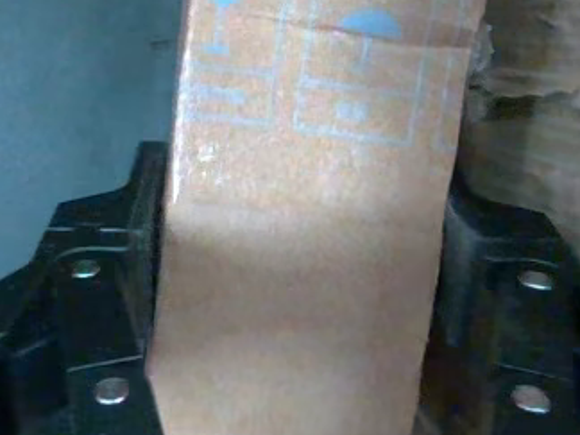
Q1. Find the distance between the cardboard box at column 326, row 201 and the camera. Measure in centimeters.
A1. 13.5 centimeters

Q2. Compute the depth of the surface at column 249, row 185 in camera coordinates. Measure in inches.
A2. 5.2 inches

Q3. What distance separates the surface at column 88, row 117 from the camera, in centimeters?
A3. 29.4 centimeters

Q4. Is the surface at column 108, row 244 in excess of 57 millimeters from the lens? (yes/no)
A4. yes

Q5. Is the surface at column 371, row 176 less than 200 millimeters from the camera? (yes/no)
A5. yes

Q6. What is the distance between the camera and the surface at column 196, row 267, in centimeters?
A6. 13.5 centimeters

